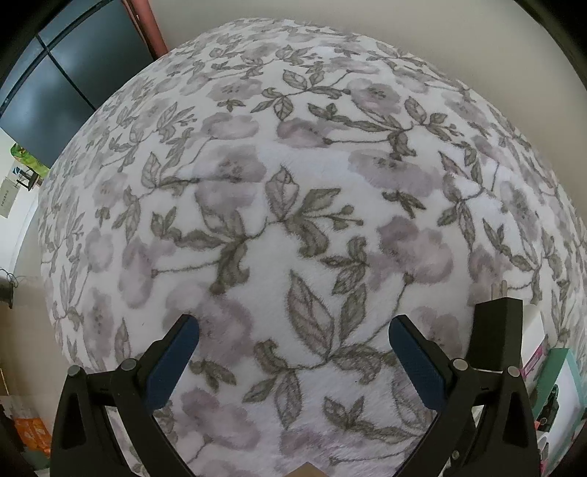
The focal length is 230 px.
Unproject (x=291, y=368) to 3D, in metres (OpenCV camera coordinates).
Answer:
(-0.001, 0.078, 0.138)

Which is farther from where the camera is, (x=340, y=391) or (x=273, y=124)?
(x=273, y=124)

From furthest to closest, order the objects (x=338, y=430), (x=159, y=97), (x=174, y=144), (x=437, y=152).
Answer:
(x=159, y=97) → (x=174, y=144) → (x=437, y=152) → (x=338, y=430)

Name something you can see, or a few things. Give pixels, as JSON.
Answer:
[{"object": "dark glass panel", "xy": [55, 91]}, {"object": "black charger", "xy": [495, 337]}]

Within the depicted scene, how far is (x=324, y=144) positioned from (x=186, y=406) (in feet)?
0.821

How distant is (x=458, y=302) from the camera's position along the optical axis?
0.449ft

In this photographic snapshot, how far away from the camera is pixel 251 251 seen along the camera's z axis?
0.531 ft

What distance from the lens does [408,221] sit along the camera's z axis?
15.7 centimetres

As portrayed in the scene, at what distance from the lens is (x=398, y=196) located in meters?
0.163

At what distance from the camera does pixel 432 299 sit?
0.140 metres

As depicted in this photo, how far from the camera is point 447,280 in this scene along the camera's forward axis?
0.143 m

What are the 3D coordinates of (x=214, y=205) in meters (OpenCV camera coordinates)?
(-0.064, -0.038, 0.175)

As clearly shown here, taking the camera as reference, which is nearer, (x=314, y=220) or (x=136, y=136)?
(x=314, y=220)

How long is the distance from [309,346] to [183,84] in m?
0.386

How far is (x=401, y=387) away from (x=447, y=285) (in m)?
0.083

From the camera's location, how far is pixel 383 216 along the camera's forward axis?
0.160 metres

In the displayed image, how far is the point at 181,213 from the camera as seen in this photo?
0.580 ft

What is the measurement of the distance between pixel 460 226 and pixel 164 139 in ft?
1.046
